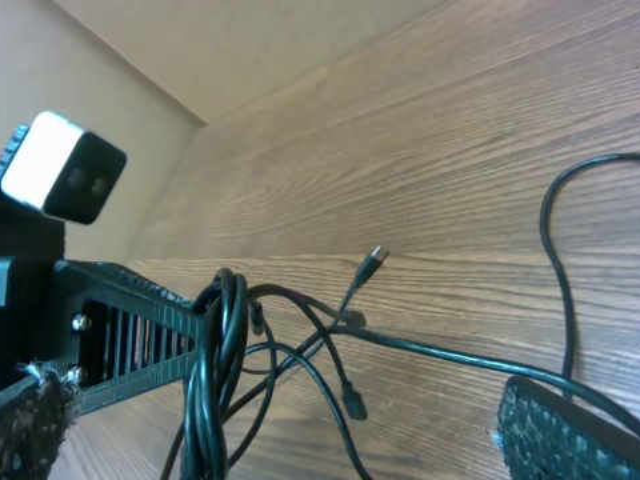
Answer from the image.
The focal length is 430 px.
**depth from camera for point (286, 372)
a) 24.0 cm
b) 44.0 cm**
b

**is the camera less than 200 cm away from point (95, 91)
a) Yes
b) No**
a

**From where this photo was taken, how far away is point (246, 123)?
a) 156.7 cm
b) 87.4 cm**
b

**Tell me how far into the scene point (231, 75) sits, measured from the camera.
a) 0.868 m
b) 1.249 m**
a

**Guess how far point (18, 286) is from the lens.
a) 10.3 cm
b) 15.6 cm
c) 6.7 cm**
b

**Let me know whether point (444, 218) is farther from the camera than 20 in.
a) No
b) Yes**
a

